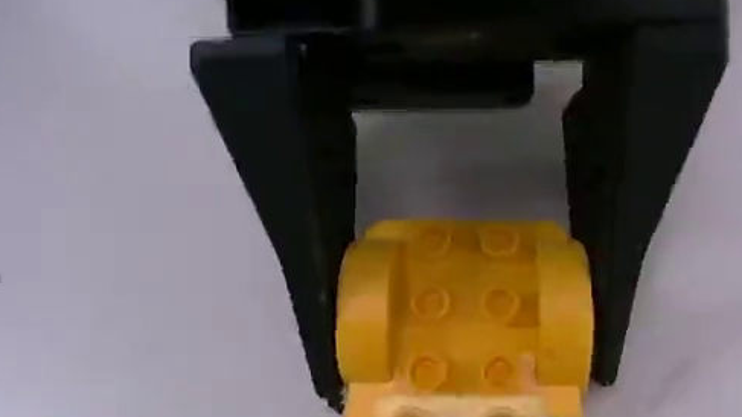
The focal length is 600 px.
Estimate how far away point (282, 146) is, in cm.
11.4
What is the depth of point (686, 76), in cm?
11.2
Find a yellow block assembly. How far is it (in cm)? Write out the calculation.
Position in the image: (466, 323)
Edges: (346, 408), (581, 408)
Size in the image = 581 - 346 = 235 px
Physical size ≈ 4.5 cm
Depth = focal length × physical size / size in the image = 600 × 4.5 / 235 = 11.5 cm
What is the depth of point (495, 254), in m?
0.128
